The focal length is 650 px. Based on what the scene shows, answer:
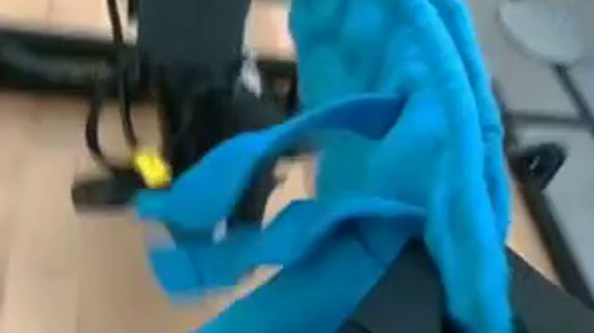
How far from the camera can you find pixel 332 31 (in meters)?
0.138

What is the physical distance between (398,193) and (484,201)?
0.022 m

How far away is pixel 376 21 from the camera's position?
0.410 ft

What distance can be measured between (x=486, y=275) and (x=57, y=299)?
0.473m

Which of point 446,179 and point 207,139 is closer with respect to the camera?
point 446,179

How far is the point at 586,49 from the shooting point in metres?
2.658

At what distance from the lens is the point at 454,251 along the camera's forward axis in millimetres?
88

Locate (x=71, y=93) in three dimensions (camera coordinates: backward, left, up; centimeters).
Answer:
(-63.2, 20.2, 6.7)

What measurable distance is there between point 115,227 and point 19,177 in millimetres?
88

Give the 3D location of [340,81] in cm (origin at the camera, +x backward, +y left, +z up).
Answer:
(-14.2, -1.0, 1.8)

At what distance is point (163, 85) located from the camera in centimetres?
42.5

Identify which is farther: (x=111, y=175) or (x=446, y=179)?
(x=111, y=175)

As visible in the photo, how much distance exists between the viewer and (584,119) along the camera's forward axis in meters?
2.313

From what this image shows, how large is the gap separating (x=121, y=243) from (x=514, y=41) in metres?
2.323

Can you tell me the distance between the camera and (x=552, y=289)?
0.080m

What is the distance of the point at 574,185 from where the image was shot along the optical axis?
2067 millimetres

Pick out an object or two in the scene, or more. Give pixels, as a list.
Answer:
- blue garment (374, 165)

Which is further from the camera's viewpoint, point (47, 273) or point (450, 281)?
point (47, 273)
